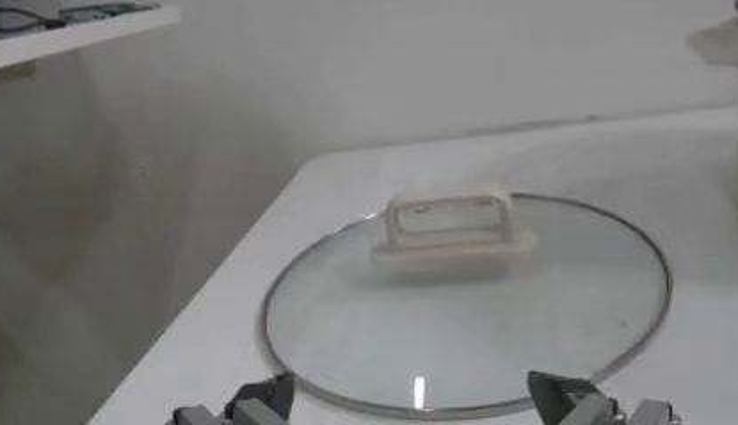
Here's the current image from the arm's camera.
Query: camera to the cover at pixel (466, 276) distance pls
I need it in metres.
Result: 0.421 metres
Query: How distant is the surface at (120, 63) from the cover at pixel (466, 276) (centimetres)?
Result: 59.3 centimetres
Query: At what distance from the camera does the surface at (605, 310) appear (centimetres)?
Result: 35.1 centimetres
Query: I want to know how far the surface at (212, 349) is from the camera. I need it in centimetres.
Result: 39.5 centimetres
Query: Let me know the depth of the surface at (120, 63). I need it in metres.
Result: 0.787 metres
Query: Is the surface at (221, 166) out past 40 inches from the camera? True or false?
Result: False
